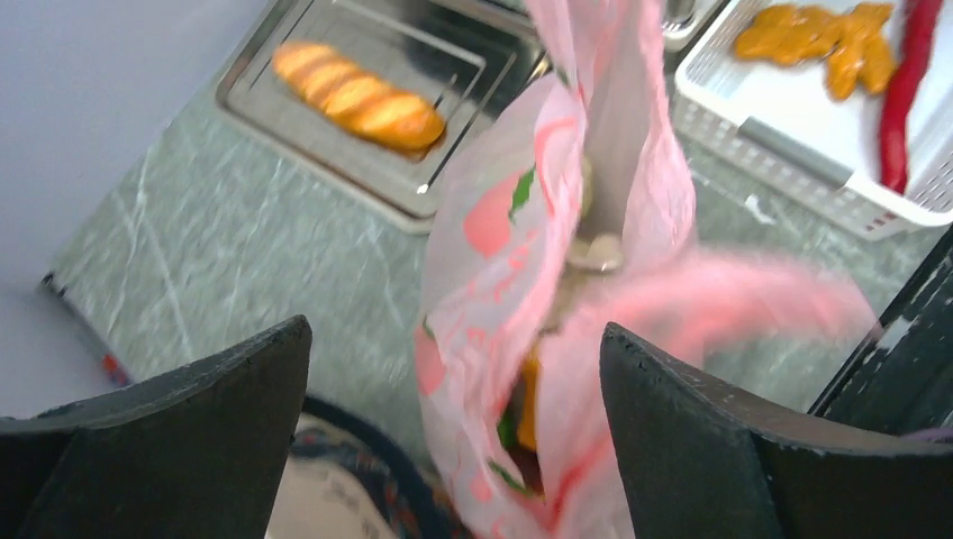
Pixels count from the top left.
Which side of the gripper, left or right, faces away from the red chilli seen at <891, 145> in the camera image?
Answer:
left
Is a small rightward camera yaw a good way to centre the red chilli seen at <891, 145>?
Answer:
yes
